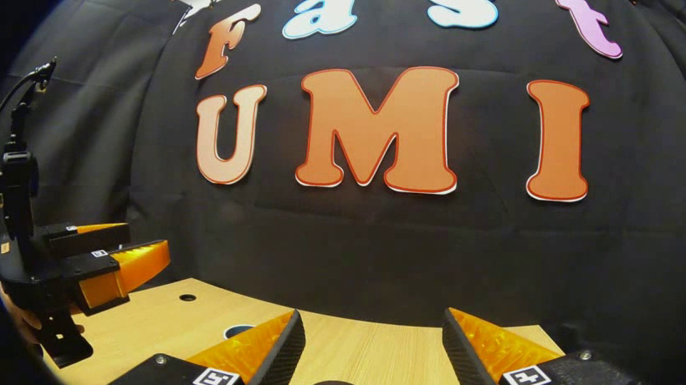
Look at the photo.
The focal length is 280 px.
Question: The spot at pixel [529, 220] closer than the spot at pixel [347, 44]? Write 1 for yes and 0 for no.
Answer: 1

Question: The spot at pixel [388, 347] closer than the spot at pixel [331, 210]? Write 1 for yes and 0 for no.
Answer: 1

Question: The spot at pixel [258, 112] closer than the spot at pixel [364, 341]? Write 1 for yes and 0 for no.
Answer: 0

